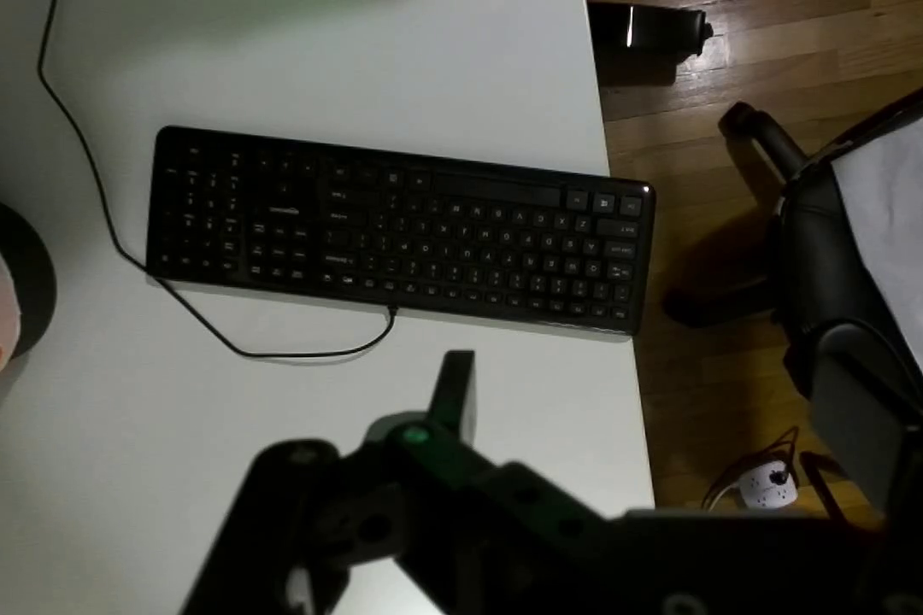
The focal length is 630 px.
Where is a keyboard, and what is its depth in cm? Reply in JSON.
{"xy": [413, 231], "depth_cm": 54.9}
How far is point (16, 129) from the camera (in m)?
0.56
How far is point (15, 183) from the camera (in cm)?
57.2
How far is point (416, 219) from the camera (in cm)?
54.8
